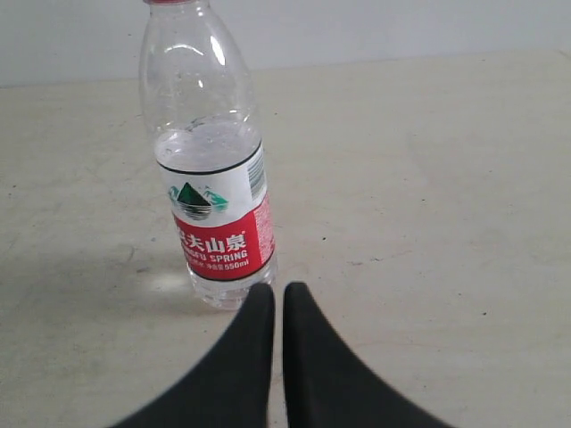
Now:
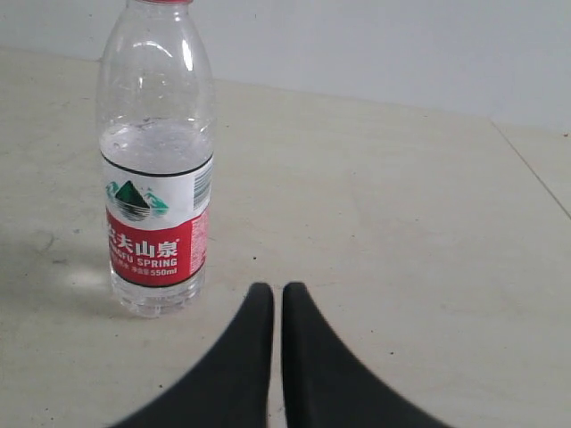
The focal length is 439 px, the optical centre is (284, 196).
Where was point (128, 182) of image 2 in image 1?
[186, 184]
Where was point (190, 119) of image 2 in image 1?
[232, 111]
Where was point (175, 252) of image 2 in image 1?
[243, 244]
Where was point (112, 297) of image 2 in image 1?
[195, 296]
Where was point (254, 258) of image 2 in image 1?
[324, 238]
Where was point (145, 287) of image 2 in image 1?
[223, 282]
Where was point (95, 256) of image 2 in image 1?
[174, 260]
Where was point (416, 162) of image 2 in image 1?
[479, 111]
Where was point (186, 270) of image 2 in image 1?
[258, 260]
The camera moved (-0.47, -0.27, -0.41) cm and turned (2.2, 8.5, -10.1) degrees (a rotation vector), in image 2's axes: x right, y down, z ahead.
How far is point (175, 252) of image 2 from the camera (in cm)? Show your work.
In image 1: (243, 244)
Lens distortion: small
Corrected for the turn = (243, 244) rotated by (-2.2, -8.5, 10.1) degrees = (166, 249)
Shift in x = 166 - 175 = -9 px, too small to triangulate
Estimated depth ~ 28.1 cm
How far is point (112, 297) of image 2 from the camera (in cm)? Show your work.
In image 1: (195, 296)
Lens distortion: small
Corrected for the turn = (195, 296) rotated by (-2.2, -8.5, 10.1) degrees = (105, 295)
Shift in x = 105 - 112 = -7 px, too small to triangulate
Estimated depth ~ 32.3 cm
